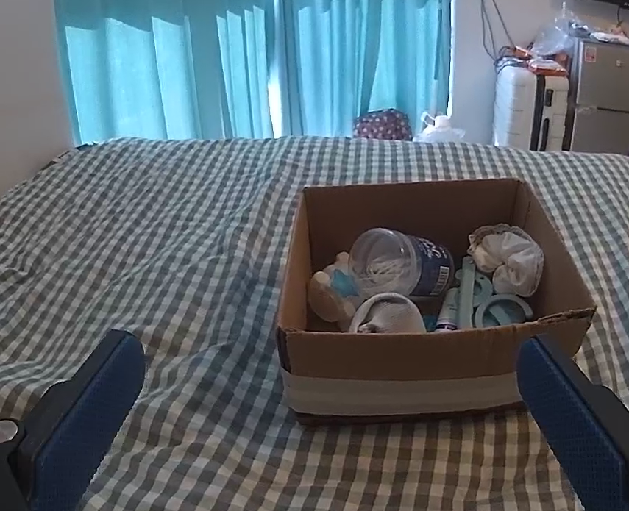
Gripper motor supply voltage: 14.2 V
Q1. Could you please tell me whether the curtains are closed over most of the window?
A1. Yes, the curtains cover most of the window.

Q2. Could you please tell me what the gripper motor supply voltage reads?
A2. It reads 14.2 V.

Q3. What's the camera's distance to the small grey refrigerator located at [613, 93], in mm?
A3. It's 1613 mm away.

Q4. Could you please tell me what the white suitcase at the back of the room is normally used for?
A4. It is normally used for carrying clothes and belongings when travelling.

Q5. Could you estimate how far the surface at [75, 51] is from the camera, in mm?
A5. Around 860 mm.

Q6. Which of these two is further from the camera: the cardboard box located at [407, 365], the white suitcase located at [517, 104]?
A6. The white suitcase is deeper.

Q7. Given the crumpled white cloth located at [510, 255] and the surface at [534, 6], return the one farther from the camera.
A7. The surface at [534, 6] is the more distant one.

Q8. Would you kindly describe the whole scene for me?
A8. An open cardboard box holding assorted small items, including a clear plastic tub, sits on a bed with a checkered cover. Behind the bed are bright turquoise curtains, with a white suitcase and a grey appliance to the right. Two dark blue gripper fingers reach in from the lower corners.

